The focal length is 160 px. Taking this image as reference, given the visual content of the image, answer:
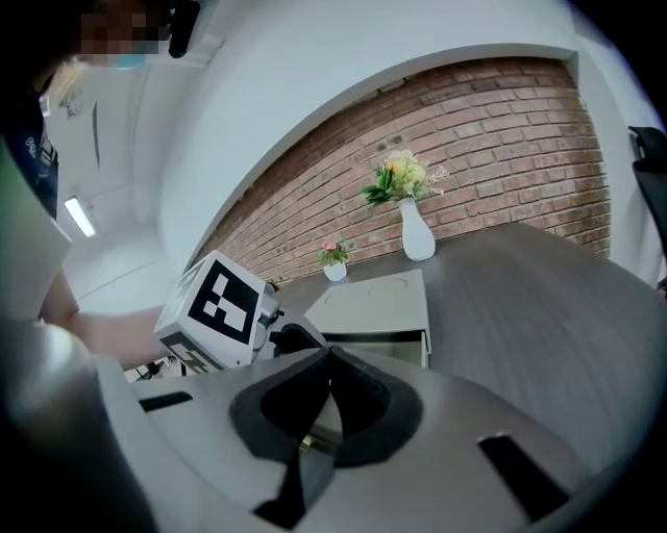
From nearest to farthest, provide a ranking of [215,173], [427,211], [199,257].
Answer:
[427,211] < [215,173] < [199,257]

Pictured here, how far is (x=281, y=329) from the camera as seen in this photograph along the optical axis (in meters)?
0.171

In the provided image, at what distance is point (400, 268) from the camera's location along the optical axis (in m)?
0.486

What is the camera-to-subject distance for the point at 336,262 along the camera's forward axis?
2.033 feet

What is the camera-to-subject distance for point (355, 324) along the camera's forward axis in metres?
0.229

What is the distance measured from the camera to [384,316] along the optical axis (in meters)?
0.216

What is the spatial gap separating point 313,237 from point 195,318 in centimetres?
78.0

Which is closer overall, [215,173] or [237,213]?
[215,173]

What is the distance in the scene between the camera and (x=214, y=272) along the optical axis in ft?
0.341

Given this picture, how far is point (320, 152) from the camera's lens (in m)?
0.641

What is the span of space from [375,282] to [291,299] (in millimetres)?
412

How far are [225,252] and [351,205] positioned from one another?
1.292 metres

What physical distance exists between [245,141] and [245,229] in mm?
614

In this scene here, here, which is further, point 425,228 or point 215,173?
point 215,173

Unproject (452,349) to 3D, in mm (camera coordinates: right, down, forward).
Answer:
(152, 105, 160)

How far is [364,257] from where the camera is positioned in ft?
2.455

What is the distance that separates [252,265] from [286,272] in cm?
37.2

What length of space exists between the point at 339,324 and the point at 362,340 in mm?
45

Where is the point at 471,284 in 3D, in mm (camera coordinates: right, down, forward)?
(268, 34, 250)

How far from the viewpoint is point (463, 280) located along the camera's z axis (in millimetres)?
276

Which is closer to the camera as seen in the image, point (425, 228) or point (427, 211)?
point (425, 228)

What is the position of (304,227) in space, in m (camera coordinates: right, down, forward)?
(-0.159, -0.217, 0.834)

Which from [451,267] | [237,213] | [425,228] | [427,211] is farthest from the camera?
[237,213]
